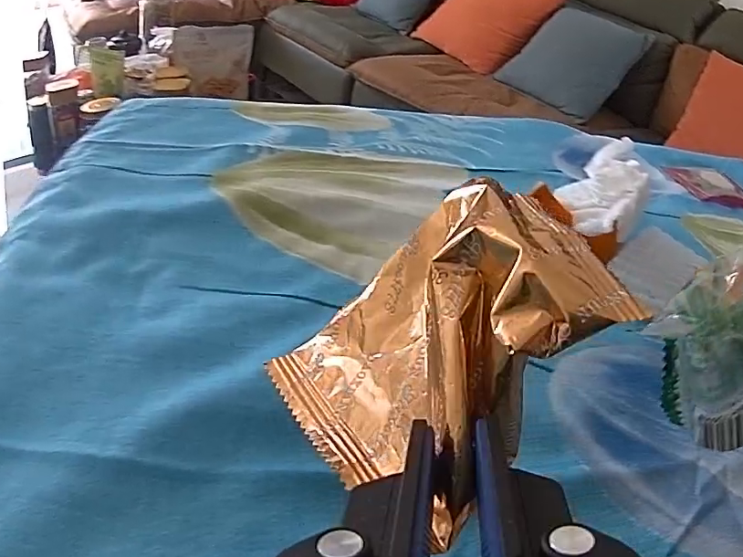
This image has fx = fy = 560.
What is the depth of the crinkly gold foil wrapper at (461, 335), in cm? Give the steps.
Actual span ≈ 9.0 cm
Edges: (339, 475), (561, 223)
Span in pixels = √((561 − 339)² + (475 − 223)²) = 336 px
Depth = focal length × actual span / span in pixels = 560 × 9.0 / 336 = 15.0 cm
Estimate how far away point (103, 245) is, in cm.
24.2
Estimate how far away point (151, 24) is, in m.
1.437
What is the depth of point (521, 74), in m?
1.693
